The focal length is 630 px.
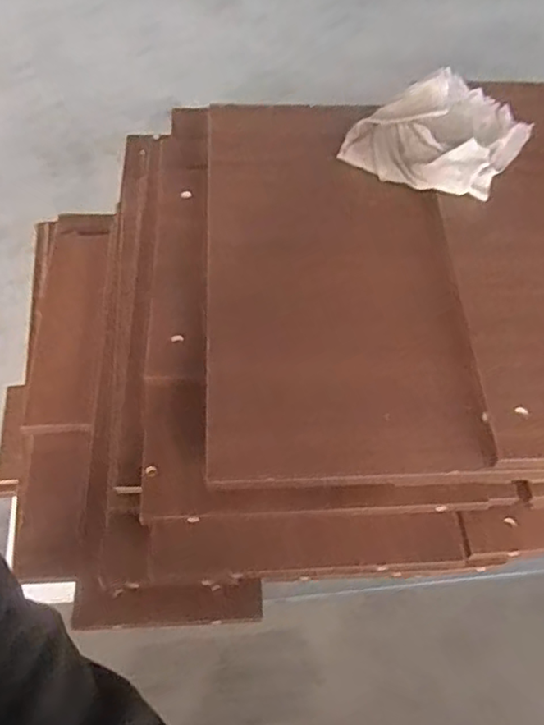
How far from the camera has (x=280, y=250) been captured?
752mm

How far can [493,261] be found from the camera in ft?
2.383

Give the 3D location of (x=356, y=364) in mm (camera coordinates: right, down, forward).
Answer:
(89, 2, 659)

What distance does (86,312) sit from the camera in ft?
3.250

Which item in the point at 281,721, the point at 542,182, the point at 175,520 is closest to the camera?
the point at 175,520

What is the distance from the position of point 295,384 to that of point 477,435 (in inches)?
7.34

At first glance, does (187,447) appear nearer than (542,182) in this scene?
Yes

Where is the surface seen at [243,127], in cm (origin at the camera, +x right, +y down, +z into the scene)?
(-3.8, -31.5, 87.5)

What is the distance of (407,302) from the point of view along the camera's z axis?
70.4 cm

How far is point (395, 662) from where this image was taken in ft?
4.344

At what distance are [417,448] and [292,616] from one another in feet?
3.075

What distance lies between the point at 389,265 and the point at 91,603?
0.509m

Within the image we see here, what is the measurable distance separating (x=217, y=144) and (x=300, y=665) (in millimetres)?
1081

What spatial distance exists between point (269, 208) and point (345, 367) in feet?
0.820

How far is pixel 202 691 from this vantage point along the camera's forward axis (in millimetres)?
1334

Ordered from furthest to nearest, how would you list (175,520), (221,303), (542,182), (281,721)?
1. (281,721)
2. (542,182)
3. (221,303)
4. (175,520)

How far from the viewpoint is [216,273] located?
0.725 metres

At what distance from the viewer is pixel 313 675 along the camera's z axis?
1.328 metres

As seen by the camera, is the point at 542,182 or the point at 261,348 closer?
the point at 261,348

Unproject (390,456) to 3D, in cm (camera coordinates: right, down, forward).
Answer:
(11.3, 9.0, 58.7)

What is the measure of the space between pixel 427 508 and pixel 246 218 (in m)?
0.405

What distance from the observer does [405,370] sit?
65.2 cm

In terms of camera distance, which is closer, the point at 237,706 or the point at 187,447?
the point at 187,447
